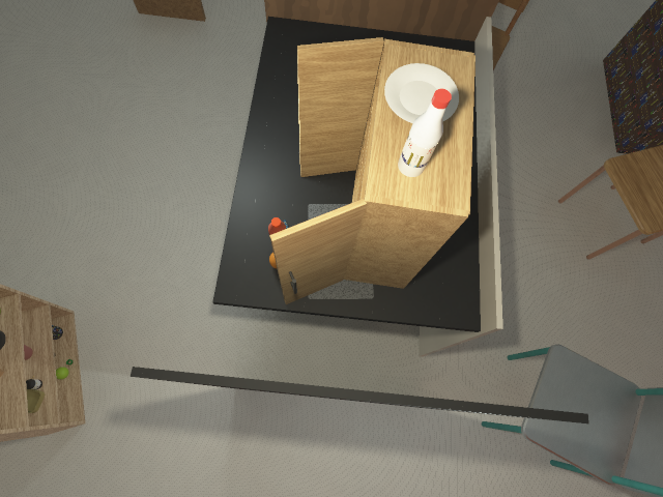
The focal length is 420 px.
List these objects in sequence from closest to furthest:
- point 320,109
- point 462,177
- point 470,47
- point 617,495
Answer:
point 462,177, point 320,109, point 470,47, point 617,495

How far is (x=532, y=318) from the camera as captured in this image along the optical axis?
2.391 meters

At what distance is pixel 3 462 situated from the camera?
2.013 metres

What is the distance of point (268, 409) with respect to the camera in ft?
7.073

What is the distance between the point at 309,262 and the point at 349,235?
0.457ft

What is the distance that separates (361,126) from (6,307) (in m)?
1.660

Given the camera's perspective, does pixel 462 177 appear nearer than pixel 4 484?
Yes

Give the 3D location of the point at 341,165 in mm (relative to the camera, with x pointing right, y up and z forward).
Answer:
(37, 314, 1599)

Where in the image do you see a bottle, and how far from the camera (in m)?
(424, 136), 0.796 m

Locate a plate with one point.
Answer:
(418,90)

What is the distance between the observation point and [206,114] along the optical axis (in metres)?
2.713

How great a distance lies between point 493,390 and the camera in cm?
224.8

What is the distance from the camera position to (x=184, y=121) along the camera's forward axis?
2.686 meters

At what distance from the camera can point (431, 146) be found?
0.822 meters

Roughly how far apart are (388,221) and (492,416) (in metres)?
1.691

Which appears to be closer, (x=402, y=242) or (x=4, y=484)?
(x=402, y=242)

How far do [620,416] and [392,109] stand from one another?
1709 mm

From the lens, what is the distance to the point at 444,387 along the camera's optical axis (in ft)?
7.348

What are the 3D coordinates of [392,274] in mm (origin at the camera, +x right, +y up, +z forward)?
(197, -86, 1377)
